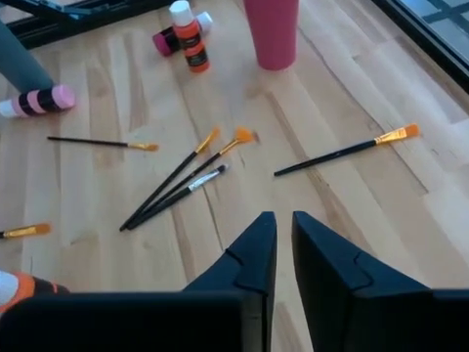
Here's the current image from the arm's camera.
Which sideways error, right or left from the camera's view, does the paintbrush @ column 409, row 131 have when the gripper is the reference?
right

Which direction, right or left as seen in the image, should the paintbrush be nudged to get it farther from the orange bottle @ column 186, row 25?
right

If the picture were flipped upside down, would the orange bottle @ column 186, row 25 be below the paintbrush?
yes

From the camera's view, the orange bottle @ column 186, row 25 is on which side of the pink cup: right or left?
left

